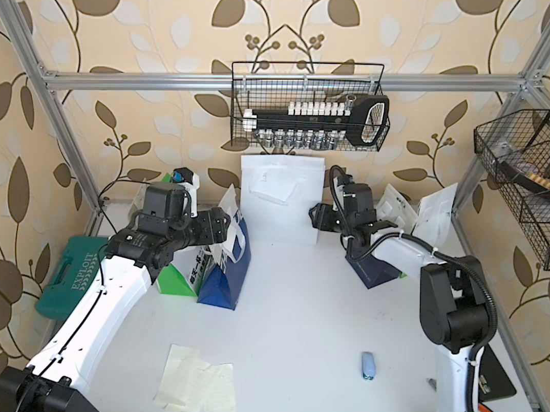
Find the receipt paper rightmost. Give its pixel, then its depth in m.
(351, 399), 0.844 m
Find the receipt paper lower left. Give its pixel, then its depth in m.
(219, 391), 0.859 m
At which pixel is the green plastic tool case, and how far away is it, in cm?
(76, 250), 105.0 cm
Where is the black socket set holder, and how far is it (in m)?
(361, 120), 0.851 m
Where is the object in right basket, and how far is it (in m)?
(541, 183), 0.764 m
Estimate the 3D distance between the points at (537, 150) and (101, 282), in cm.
96.4
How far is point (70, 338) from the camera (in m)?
0.447
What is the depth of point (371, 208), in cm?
82.1
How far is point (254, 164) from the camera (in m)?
1.030
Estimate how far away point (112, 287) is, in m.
0.501
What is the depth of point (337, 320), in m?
0.976
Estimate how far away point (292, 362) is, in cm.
89.8
